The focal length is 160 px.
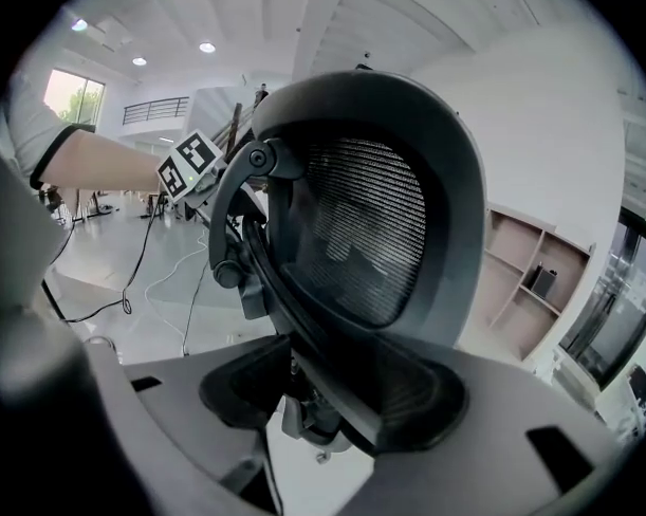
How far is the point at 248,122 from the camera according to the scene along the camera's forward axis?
3.938m

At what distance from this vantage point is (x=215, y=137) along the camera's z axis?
247.6 centimetres

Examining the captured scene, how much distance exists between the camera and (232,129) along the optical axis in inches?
120.23

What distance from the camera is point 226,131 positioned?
2864mm

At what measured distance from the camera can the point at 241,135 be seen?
3.680 m
